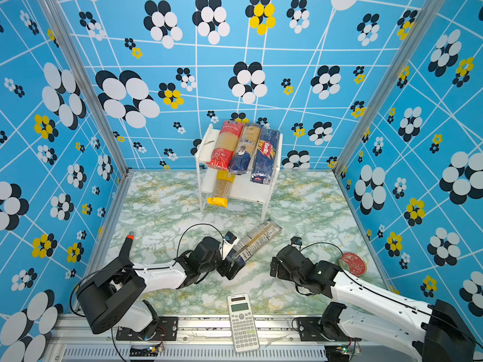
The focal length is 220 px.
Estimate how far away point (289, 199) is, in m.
1.103
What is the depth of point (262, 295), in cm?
82.2
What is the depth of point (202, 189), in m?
0.929
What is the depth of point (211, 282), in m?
0.856
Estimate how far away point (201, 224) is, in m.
0.754
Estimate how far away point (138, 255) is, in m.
0.922
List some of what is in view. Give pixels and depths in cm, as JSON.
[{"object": "blue Barilla pasta box", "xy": [267, 144], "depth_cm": 78.9}, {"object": "yellow pasta bag", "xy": [225, 180], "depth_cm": 92.5}, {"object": "blue clear spaghetti bag", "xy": [246, 144], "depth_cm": 80.8}, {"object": "red spaghetti bag", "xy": [221, 158], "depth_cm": 74.1}, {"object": "white calculator", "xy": [242, 322], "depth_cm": 75.1}, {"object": "white two-tier shelf", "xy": [240, 189], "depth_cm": 92.4}]
